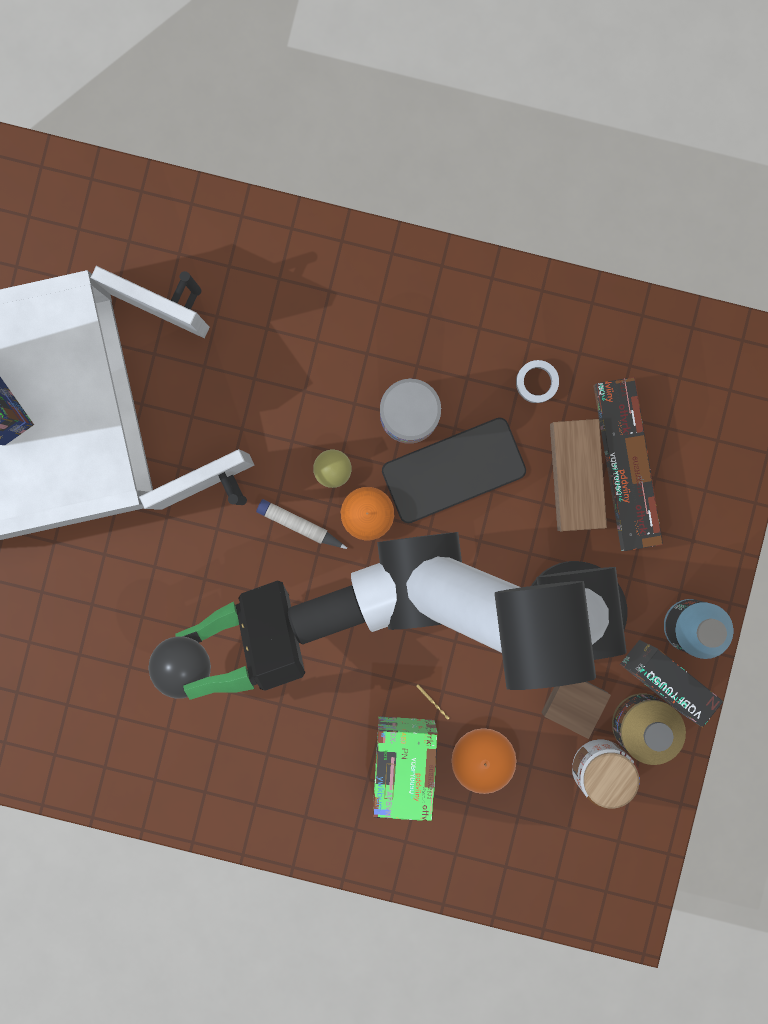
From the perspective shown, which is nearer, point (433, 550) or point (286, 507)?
point (433, 550)

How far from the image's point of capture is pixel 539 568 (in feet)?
8.235

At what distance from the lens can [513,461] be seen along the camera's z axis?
8.209 feet

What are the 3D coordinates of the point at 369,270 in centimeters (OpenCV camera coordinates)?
(-1.6, -27.2, 251.1)

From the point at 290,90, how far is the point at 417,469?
83.7 centimetres

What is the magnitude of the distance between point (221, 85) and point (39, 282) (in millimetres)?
876

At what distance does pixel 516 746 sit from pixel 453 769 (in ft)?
0.281

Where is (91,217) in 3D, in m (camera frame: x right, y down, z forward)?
(-0.330, -0.332, 2.511)

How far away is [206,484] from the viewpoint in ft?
7.965

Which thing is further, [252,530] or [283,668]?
[252,530]

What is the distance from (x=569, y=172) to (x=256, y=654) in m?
1.061

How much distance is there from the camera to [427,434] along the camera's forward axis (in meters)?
2.392

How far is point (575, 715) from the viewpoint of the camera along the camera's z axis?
2.455 m

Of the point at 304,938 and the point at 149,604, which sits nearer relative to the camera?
the point at 149,604

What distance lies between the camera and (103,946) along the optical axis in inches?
122.59

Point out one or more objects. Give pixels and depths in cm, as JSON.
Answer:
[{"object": "can", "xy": [410, 410], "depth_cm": 238.8}, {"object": "box", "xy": [628, 464], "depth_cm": 246.9}]

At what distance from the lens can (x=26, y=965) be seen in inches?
122.59

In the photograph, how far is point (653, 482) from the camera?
2.510 metres
